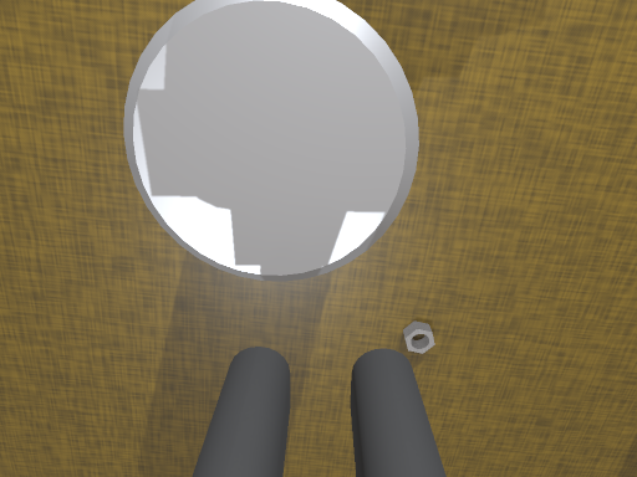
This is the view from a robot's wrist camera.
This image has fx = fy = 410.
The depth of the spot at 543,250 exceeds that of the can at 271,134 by 5.1 in.
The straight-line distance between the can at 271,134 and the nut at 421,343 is 7.5 in.
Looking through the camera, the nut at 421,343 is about 9.8 in away.
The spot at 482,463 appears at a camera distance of 11.5 in.
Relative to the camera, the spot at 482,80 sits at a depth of 7.7 in.
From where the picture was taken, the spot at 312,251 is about 4.3 in away.
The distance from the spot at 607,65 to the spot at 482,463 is 10.3 in.
